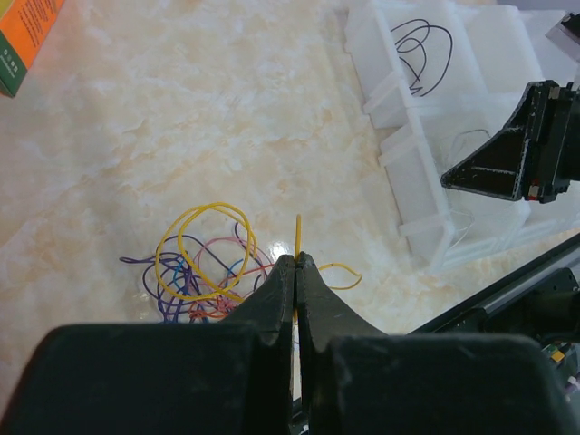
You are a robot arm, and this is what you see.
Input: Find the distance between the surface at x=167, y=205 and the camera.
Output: About 13.5 inches
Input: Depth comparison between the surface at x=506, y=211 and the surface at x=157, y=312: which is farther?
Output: The surface at x=506, y=211
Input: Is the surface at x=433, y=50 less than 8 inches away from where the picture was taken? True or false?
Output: False
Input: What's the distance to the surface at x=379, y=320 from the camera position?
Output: About 15.6 inches
